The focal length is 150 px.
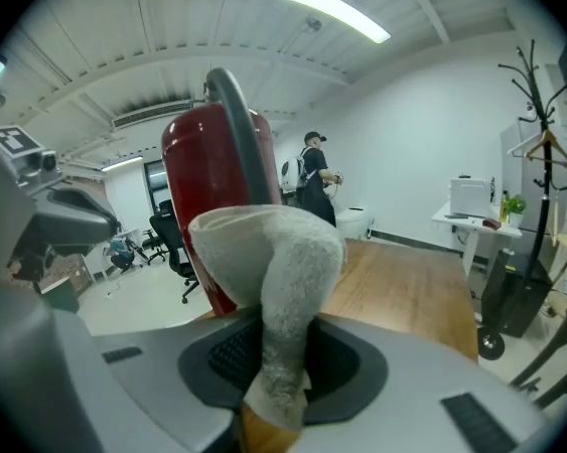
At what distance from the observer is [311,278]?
7.0cm

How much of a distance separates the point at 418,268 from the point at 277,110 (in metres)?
4.002

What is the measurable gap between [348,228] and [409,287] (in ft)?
6.841

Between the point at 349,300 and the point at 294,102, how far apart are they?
3806mm

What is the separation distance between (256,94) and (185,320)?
3.686 m

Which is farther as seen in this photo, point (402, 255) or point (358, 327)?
point (402, 255)

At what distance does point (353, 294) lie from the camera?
37.5 centimetres

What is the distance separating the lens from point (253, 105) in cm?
271.6

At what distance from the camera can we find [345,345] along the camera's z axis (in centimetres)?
5.6

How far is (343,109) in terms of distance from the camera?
2195 mm

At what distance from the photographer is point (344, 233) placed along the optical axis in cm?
235.5

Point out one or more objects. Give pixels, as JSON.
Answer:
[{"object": "coat stand", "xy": [542, 150]}, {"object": "cloth", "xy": [266, 261]}, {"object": "extinguisher", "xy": [199, 180]}]

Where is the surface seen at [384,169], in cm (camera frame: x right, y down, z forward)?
(151.3, -86.6, 195.1)

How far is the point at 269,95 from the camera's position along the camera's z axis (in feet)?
7.959

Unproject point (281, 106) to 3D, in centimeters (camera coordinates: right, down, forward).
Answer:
(-5.7, -273.6, 291.8)

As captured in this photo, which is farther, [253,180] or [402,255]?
[402,255]

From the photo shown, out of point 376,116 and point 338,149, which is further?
point 338,149

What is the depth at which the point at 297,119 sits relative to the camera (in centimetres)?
332.0
